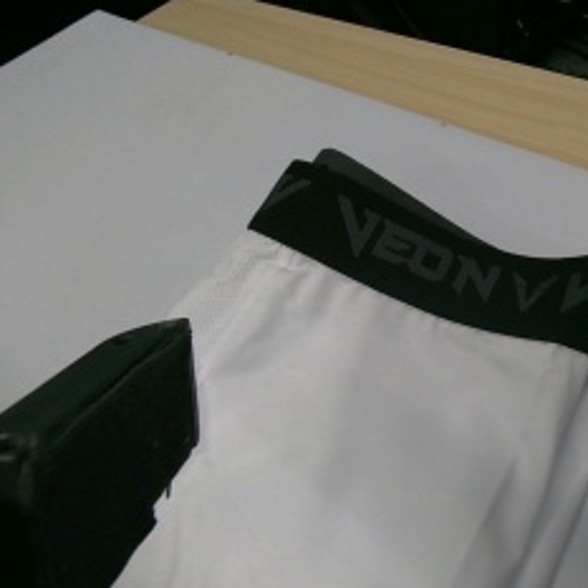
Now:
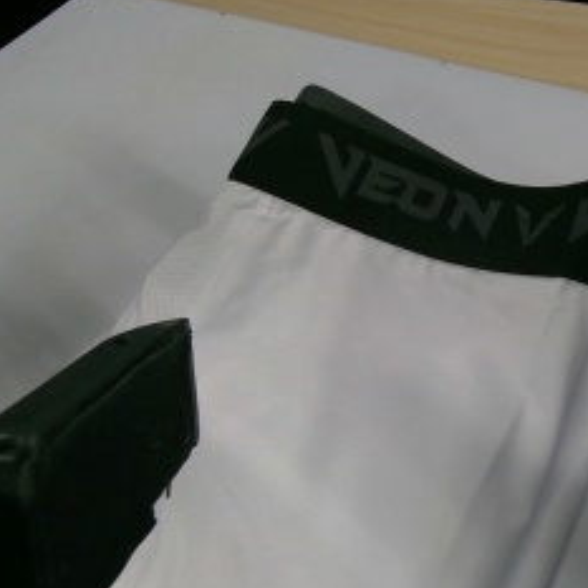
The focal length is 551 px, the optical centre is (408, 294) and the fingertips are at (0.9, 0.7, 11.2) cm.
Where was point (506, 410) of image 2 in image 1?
[502, 459]
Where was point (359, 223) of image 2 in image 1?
[371, 279]
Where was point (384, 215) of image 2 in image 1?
[396, 274]
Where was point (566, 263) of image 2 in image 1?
[558, 330]
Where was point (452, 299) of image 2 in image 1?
[456, 355]
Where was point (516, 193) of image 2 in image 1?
[513, 261]
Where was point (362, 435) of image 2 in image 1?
[372, 476]
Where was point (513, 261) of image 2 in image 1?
[511, 324]
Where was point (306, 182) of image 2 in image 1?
[325, 239]
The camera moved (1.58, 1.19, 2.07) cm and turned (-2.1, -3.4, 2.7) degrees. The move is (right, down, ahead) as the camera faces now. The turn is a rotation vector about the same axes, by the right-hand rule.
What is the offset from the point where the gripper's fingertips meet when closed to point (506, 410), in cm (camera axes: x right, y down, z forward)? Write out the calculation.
Same point in image 1: (502, 459)
Lens distortion: small
With the camera's turn undone = (502, 459) rotated by (2.1, 3.4, -2.7) degrees = (542, 434)
Disparity in x = 542 - 506 = 36 px
Pixels from centre = 542 - 408 = 134 px
Depth = (focal length * move right - pixels from centre * move ahead) / disparity = (551 * 1.58 - 134 * 2.07) / 36 = (870.58 - 277.38) / 36 = 593.2 / 36 = 16.5 cm
Right of the camera = (x - centre x) * depth / focal length = (506 - 408) * 16.5 / 551 = 2.9 cm
Down from the camera = (y - centre y) * depth / focal length = (410 - 294) * 16.5 / 551 = 3.5 cm
From the fingertips = (right, down, depth) - fingertips = (2.9, 3.5, 16.5) - (0.9, 0.7, 11.2) = (2.0, 2.8, 5.3) cm
Between the fingers? no
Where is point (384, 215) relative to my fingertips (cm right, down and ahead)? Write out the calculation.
Same point in image 1: (396, 274)
Lens distortion: small
With the camera's turn undone = (396, 274) rotated by (2.1, 3.4, -2.7) degrees = (427, 254)
Disparity in x = 427 - 384 = 43 px
Pixels from centre = 427 - 408 = 19 px
Depth = (focal length * move right - pixels from centre * move ahead) / disparity = (551 * 1.58 - 19 * 2.07) / 43 = (870.58 - 39.33) / 43 = 831.25 / 43 = 19.3 cm
Right of the camera = (x - centre x) * depth / focal length = (384 - 408) * 19.3 / 551 = -0.8 cm
Down from the camera = (y - centre y) * depth / focal length = (215 - 294) * 19.3 / 551 = -2.8 cm
From the fingertips = (right, down, depth) - fingertips = (-0.8, -2.8, 19.3) - (0.9, 0.7, 11.2) = (-1.7, -3.5, 8.1) cm
Between the fingers? no
